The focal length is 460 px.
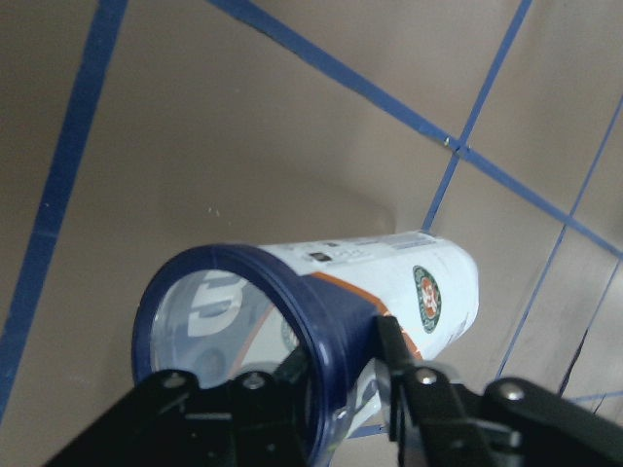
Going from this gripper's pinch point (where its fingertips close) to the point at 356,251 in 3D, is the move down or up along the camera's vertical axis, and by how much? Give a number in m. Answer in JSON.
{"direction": "up", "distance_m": 0.030}

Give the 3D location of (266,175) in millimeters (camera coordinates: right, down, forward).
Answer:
(-28, -30, 240)

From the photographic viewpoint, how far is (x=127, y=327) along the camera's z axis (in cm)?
21.9

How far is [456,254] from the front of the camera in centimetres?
27.4

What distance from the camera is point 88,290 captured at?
202mm

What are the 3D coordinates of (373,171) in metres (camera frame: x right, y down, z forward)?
(0.034, -0.038, 0.288)

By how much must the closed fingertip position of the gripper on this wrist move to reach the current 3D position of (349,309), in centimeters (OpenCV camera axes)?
(-0.1, -1.2, -0.6)

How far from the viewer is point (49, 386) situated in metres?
0.206

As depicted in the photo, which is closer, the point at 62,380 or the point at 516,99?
the point at 62,380

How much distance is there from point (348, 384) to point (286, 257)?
51mm

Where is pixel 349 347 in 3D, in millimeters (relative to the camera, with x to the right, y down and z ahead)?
(9, 36, 140)

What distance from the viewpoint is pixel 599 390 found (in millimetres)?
838

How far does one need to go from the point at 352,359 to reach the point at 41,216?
0.447 ft

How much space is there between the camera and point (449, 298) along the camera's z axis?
0.234 m

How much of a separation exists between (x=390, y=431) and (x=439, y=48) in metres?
0.242

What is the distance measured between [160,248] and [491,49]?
0.261 metres

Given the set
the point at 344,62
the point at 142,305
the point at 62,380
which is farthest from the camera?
the point at 344,62

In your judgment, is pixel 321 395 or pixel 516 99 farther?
pixel 516 99

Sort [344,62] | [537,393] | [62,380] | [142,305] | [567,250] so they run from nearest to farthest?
[537,393] → [142,305] → [62,380] → [344,62] → [567,250]

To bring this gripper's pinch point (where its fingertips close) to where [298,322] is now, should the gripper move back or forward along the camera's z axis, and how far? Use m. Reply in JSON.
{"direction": "back", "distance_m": 0.026}

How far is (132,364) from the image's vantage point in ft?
0.572

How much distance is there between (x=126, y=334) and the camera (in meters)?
0.220

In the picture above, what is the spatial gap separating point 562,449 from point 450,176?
0.887 feet

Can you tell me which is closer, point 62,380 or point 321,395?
point 321,395

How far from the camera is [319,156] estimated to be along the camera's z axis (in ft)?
0.847

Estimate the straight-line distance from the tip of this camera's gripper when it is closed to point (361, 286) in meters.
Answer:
0.025

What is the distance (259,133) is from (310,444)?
175 mm
